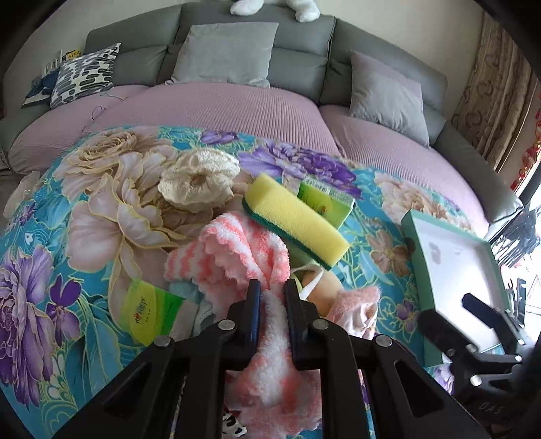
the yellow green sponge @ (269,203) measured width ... 3 cm.
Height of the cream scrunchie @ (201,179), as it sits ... 5 cm.
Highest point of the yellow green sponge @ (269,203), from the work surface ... 8 cm.
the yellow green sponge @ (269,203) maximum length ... 9 cm.
